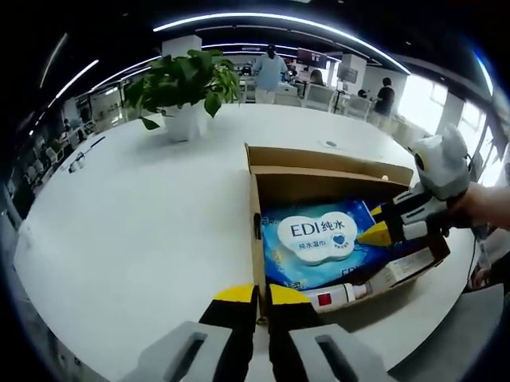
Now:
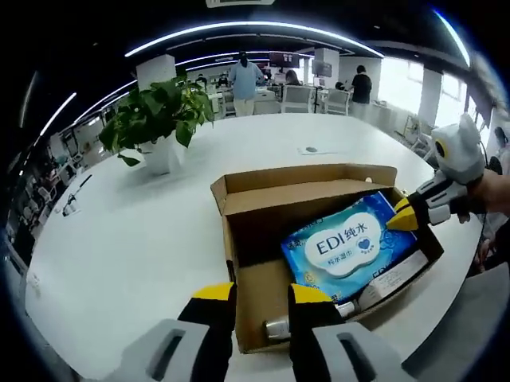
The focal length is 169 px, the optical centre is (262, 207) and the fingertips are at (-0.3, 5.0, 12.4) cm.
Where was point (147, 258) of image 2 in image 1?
[154, 217]
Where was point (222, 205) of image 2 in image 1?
[251, 168]
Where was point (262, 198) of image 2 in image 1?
[290, 170]
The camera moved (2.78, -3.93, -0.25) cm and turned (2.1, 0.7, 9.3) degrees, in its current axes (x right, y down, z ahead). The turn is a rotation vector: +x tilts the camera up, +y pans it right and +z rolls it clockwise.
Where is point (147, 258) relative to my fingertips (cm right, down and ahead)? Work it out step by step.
In image 1: (154, 217)
Lens distortion: too large to triangulate
Estimated depth: about 25.1 cm
Right of the camera: about -21.7 cm
Down from the camera: about 9.5 cm
From the fingertips = (right, down, depth) - fingertips = (-21.7, 9.5, 25.1) - (-0.3, 5.0, 12.4) = (-21.4, 4.5, 12.7) cm
Is that point where the fingertips would close? no
